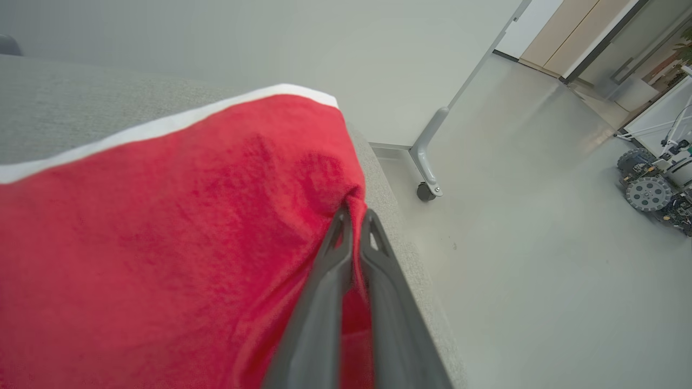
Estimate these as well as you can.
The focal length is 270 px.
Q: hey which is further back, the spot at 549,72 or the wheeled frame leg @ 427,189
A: The spot at 549,72.
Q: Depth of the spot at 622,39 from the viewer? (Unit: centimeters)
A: 280 centimeters.
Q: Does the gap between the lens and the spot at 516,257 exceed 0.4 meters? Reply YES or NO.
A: YES.
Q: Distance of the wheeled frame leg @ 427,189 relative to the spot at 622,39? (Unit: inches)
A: 151 inches.
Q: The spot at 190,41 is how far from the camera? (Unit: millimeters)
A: 479 millimeters.
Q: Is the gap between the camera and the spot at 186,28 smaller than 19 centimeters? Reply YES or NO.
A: NO.
